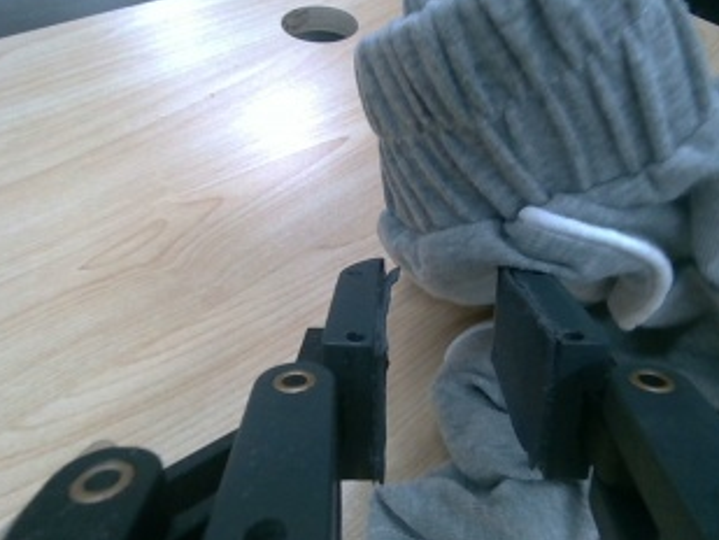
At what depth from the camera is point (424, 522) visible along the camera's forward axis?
127 millimetres

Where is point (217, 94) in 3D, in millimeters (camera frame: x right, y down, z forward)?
(-75, -94, 275)

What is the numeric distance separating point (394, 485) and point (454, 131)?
99 mm

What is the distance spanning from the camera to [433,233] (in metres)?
0.105

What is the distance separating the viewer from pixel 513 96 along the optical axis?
8.7cm

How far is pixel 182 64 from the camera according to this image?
29.2 centimetres

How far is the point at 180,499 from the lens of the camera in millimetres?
63

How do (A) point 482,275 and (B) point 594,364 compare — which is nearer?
(B) point 594,364

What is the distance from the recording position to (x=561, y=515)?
122mm

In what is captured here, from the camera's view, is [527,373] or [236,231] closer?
[527,373]

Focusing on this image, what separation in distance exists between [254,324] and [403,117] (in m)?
0.112

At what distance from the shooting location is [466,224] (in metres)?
0.100

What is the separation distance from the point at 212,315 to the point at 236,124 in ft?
0.378

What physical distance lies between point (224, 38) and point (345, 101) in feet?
0.313

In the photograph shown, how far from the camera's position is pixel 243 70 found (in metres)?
0.291

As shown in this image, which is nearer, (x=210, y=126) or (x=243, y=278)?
(x=243, y=278)

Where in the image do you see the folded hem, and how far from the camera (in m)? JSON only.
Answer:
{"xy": [454, 278], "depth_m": 0.109}

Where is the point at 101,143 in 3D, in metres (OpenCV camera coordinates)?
(-0.122, -0.060, 0.246)
